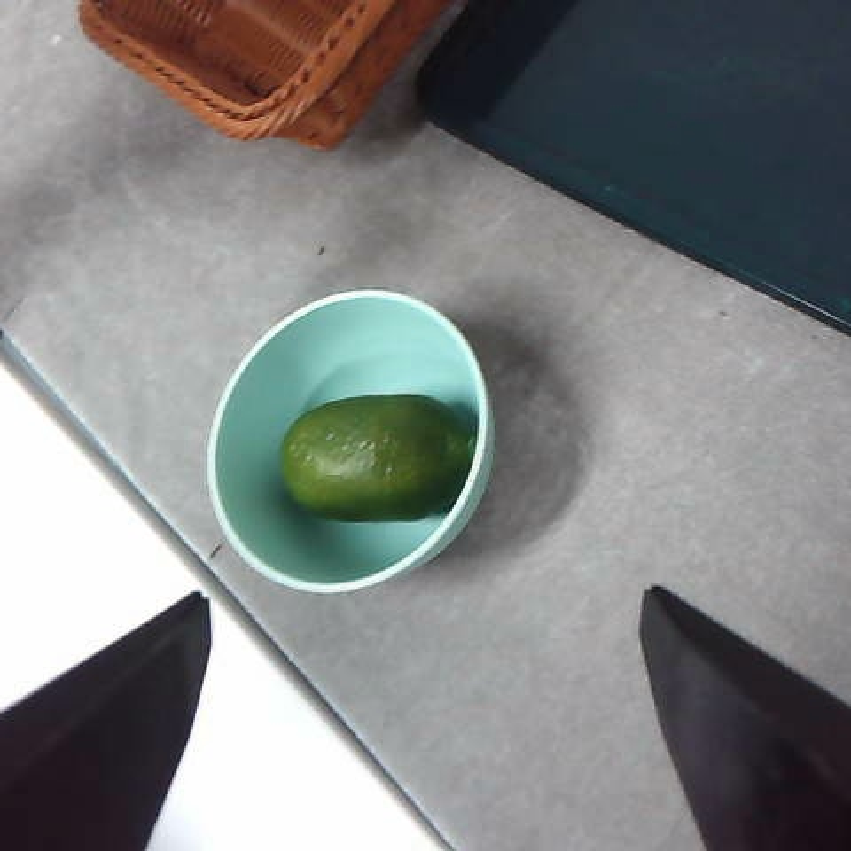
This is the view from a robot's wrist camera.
### tcp to the avocado along the approach axis, how far
In centimeters, please. Use a full sentence.
Along where the gripper points, the separation between its tips and the avocado is 17.3 centimeters.

### Is the avocado left or right of the gripper, and by how much? In centimeters, please. Use a full sentence.
Lining my fingers up with the avocado takes a sideways move of 1.9 centimeters left.

